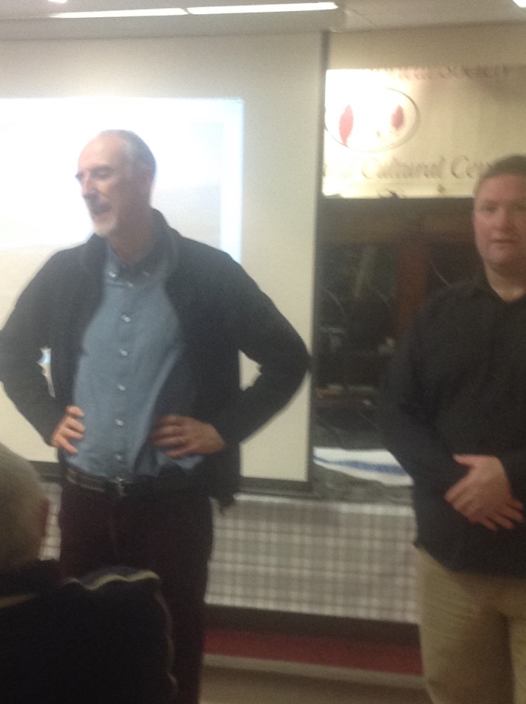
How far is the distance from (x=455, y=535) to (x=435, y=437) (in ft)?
0.68

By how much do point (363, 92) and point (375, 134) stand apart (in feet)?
0.58

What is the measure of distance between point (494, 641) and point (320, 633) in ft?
8.16

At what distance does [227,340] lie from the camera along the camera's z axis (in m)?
2.93

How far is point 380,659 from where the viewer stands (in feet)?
15.1

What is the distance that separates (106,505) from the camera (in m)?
2.85

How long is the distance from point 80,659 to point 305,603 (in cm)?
289

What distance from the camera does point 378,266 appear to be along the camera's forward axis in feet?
19.7

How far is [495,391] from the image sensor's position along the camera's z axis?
8.09ft

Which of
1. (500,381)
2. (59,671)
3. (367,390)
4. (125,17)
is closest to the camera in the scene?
(59,671)

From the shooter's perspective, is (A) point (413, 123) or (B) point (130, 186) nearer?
(B) point (130, 186)

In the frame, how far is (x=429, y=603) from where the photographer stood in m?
2.58

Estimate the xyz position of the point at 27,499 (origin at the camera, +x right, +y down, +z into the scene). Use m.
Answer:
(-0.29, 0.18, 1.61)

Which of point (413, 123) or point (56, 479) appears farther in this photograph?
point (413, 123)

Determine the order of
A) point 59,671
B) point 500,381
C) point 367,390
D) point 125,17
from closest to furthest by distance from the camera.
point 59,671 < point 500,381 < point 125,17 < point 367,390

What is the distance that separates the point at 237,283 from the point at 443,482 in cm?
74

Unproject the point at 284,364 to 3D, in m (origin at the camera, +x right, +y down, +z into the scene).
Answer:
(0.05, 0.03, 2.94)

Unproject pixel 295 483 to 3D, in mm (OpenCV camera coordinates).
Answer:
(110, 451, 4426)

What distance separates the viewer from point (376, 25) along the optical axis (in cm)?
532

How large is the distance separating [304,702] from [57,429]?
1647 mm

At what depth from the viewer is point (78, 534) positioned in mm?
2879

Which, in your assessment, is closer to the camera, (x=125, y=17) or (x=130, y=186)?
(x=130, y=186)

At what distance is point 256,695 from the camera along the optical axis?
13.7 ft
